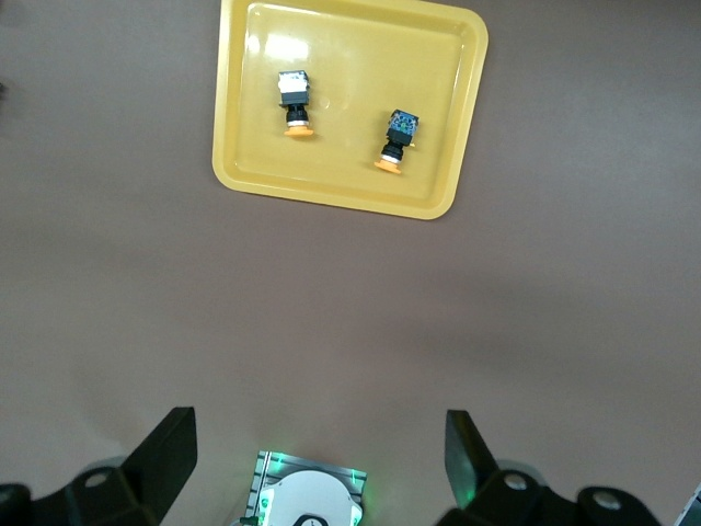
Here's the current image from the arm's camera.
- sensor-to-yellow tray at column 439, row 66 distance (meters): 0.559
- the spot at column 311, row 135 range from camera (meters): 0.587
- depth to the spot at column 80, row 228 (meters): 0.630
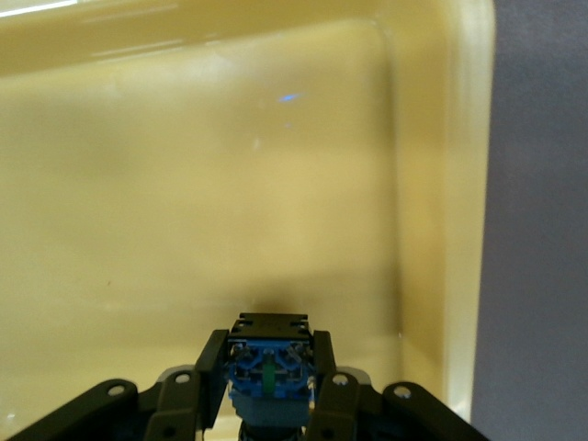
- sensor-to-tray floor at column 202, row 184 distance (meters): 0.155
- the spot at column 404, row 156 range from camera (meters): 0.145
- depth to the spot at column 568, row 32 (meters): 0.129
